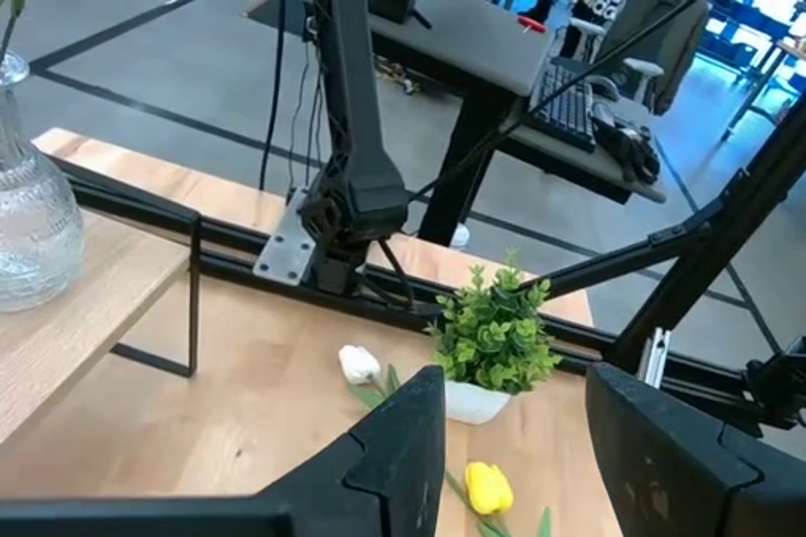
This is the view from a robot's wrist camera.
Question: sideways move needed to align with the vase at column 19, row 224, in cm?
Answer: left 24.5

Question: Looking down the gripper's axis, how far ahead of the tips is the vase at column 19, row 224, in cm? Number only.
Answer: 16.5

